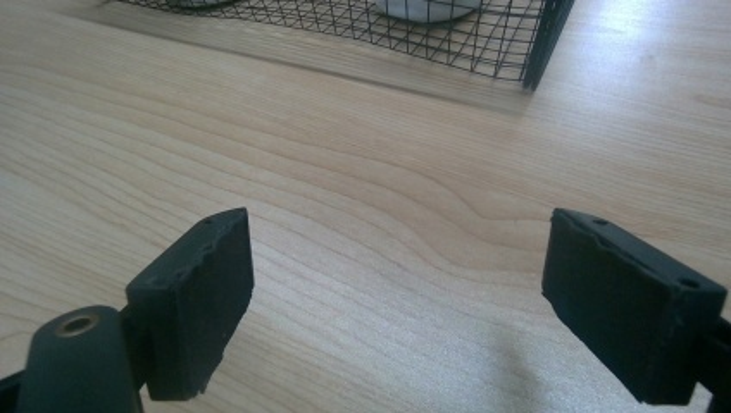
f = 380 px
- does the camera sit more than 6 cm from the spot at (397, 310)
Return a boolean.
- True
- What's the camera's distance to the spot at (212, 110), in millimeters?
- The depth is 213 mm.
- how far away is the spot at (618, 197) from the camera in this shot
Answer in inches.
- Somewhere near 6.0 in.
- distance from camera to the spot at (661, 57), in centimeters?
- Close to 20.2 cm.
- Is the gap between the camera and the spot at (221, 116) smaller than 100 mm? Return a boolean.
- False
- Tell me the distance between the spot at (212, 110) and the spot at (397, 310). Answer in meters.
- I'd say 0.157 m.
